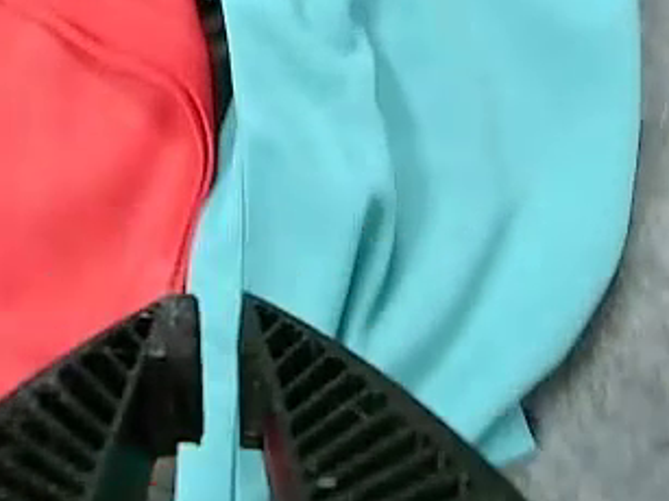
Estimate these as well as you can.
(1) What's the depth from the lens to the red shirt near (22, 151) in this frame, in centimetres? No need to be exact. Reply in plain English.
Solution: Along the camera's viewing axis, the red shirt near (22, 151) is 28 centimetres out.
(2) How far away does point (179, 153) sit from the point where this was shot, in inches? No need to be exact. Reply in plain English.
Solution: The distance from the camera to point (179, 153) is 11 inches.
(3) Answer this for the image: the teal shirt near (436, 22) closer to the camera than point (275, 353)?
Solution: Nope.
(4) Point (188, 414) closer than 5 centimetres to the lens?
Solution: Nope.
